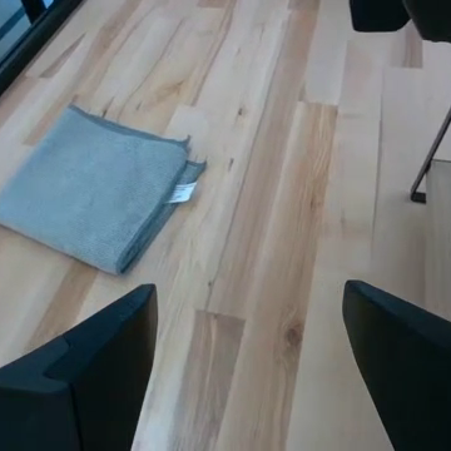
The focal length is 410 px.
* **TCP to the thin black post seen at (416, 196) along tool axis:** 10.2 inches.
* **the grey cloth seen at (83, 199) from gripper fingertips:** 11.8 inches.
* **TCP lateral offset to the thin black post seen at (416, 196):** Right: 6.9 inches.
